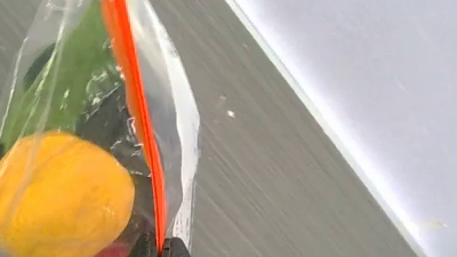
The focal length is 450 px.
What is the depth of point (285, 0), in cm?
52.1
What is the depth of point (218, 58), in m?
0.506
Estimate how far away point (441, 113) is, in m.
0.498
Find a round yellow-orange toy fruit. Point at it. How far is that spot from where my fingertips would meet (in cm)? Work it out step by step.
Where the fingertips would meet: pixel (158, 244), depth: about 14.9 cm
Round yellow-orange toy fruit: pixel (58, 193), depth: about 17.7 cm
Forward = object depth - fingertip depth = 17.7 - 14.9 = 2.8 cm
Right of the fingertips: about -4.0 cm
Down from the fingertips: about -1.7 cm
Total distance = sqrt(forward^2 + right^2 + down^2) = sqrt(2.8^2 + (-4.0)^2 + (-1.7)^2) = 5.2 cm
